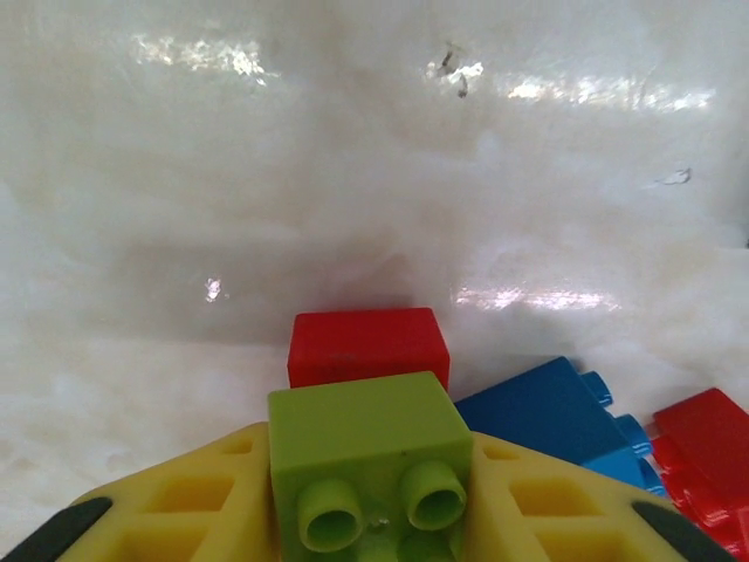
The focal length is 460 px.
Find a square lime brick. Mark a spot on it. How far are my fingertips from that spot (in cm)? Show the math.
Where the fingertips would meet: at (370, 453), depth ≈ 9.4 cm
Square lime brick: at (370, 456), depth ≈ 7.2 cm
Ahead = object depth - fingertip depth = 7.2 - 9.4 = -2.2 cm
Right of the fingertips ≈ 0.0 cm
Down from the fingertips ≈ -0.7 cm
Straight-line distance = sqrt(ahead^2 + right^2 + down^2) = sqrt((-2.2)^2 + 0.0^2 + (-0.7)^2) = 2.3 cm
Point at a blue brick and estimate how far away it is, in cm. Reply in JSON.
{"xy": [547, 410], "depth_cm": 11.0}
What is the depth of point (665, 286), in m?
0.11
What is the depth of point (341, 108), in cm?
9.0
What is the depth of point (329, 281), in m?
0.11
